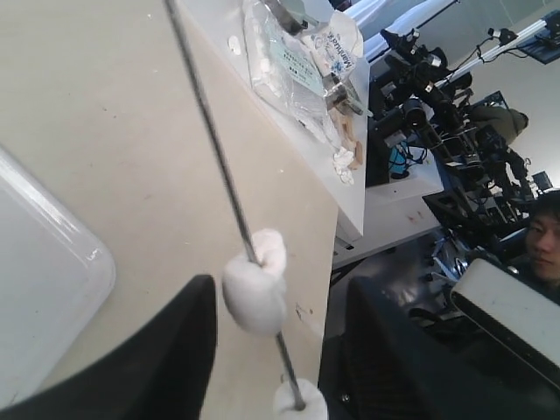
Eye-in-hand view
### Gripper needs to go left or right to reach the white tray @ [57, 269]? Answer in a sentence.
Relative to the end effector, the white tray @ [57, 269] falls on the left.

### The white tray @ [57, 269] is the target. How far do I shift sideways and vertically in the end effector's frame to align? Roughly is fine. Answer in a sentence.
The in-plane displacement from the gripper axis to the white tray @ [57, 269] amounts to 16 centimetres left and 9 centimetres down.

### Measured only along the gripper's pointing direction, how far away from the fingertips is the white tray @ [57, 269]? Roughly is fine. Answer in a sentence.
The approach depth from the fingertips to the white tray @ [57, 269] is about 17 centimetres.

